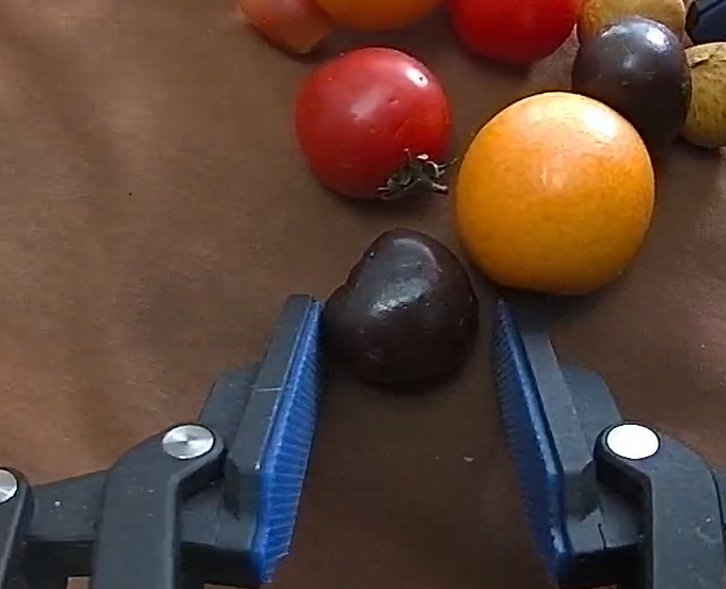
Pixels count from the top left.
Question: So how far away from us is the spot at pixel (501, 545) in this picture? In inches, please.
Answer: 4.8 inches

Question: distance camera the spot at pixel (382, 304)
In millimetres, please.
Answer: 115 millimetres

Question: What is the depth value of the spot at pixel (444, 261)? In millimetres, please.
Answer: 120 millimetres

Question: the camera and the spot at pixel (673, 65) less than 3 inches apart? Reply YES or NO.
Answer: NO

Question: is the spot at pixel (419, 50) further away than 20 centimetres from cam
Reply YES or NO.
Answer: NO

